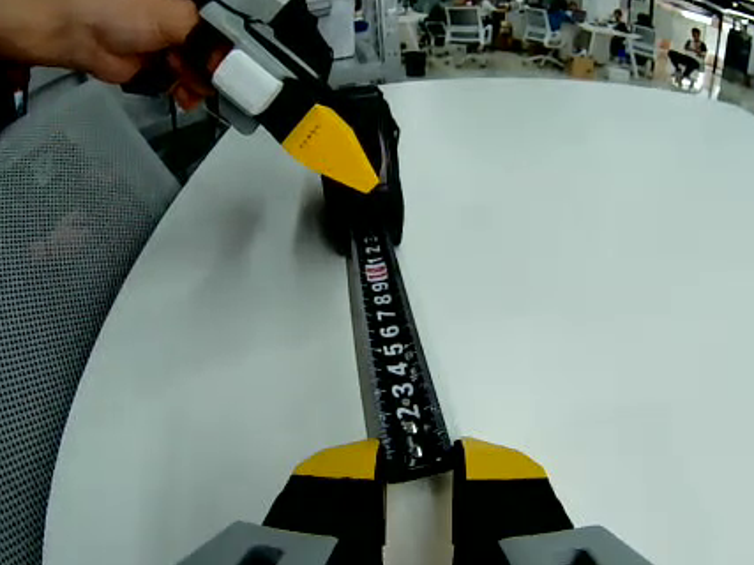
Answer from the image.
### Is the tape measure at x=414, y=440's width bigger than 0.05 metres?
No.

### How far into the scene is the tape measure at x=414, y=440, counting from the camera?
11 centimetres.

